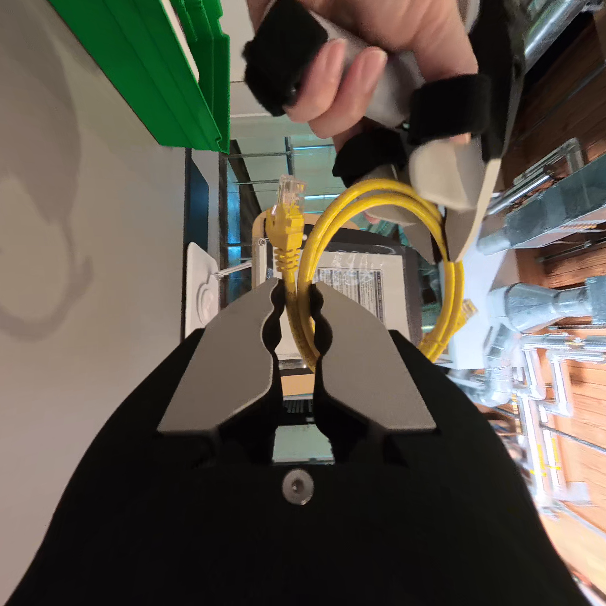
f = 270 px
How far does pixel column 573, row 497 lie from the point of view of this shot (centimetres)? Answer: around 252.3 centimetres
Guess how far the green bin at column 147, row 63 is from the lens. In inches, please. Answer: around 10.8 inches
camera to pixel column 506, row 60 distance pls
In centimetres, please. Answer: around 11.9 centimetres
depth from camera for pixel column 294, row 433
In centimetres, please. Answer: around 465.5 centimetres
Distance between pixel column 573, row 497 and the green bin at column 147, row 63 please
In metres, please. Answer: around 4.014 metres
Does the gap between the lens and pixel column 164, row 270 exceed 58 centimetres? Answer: no
